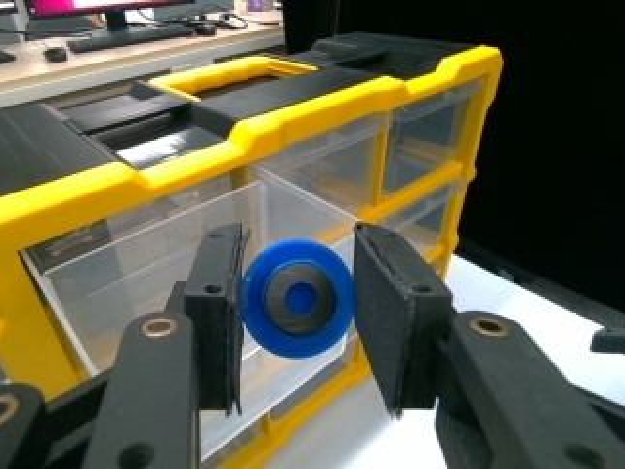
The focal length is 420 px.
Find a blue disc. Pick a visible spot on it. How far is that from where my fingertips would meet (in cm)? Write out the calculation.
Where the fingertips would meet: pixel (294, 258), depth ≈ 11.2 cm
Blue disc: pixel (291, 255), depth ≈ 10.5 cm
Forward = object depth - fingertip depth = 10.5 - 11.2 = -0.7 cm
Right of the fingertips ≈ -0.1 cm
Down from the fingertips ≈ -0.1 cm
Straight-line distance = √(forward² + right² + down²) = √((-0.7)² + (-0.1)² + (-0.1)²) = 0.7 cm
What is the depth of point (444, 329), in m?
0.075
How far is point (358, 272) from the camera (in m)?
0.100
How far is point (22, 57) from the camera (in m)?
1.392
